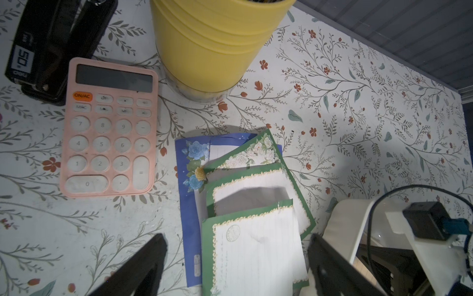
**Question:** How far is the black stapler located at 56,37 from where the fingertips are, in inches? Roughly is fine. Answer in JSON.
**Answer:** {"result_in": 9}

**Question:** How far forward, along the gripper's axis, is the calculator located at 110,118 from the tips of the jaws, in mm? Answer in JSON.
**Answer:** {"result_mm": 115}

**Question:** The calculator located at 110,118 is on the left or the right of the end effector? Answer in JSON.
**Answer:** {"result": "left"}

